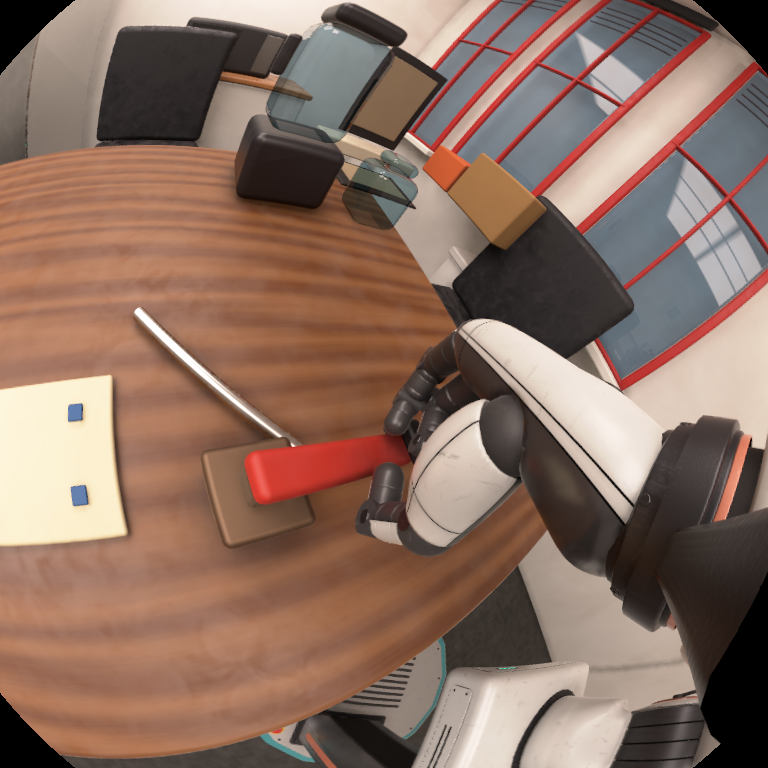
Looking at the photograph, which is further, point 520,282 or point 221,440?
point 520,282

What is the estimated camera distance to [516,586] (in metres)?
1.228

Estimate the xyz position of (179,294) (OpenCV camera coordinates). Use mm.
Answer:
(-229, -100, 268)

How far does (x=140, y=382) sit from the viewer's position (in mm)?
207

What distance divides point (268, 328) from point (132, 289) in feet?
0.571

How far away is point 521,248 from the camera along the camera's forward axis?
0.849m

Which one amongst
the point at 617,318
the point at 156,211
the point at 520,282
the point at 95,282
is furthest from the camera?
the point at 520,282

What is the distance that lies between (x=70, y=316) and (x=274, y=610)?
0.347 meters

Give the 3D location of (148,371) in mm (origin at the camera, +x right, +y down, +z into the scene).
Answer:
(-219, -12, 216)

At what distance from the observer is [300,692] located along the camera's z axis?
144 millimetres

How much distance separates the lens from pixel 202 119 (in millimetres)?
702

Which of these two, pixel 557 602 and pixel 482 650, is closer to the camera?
pixel 482 650

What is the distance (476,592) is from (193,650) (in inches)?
11.80

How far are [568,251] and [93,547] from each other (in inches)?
44.24

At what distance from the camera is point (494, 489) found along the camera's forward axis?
98 mm

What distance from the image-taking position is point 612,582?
5.1 centimetres

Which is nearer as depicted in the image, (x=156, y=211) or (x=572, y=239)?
(x=156, y=211)

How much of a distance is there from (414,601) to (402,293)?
448 millimetres

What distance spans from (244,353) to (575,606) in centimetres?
178.9

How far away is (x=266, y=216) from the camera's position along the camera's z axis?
411mm

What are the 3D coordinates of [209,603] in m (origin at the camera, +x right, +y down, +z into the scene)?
(-0.134, 0.169, 0.156)

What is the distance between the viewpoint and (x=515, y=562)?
331 mm

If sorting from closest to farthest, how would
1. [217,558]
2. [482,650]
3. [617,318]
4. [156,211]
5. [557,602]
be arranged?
[217,558] → [156,211] → [617,318] → [482,650] → [557,602]
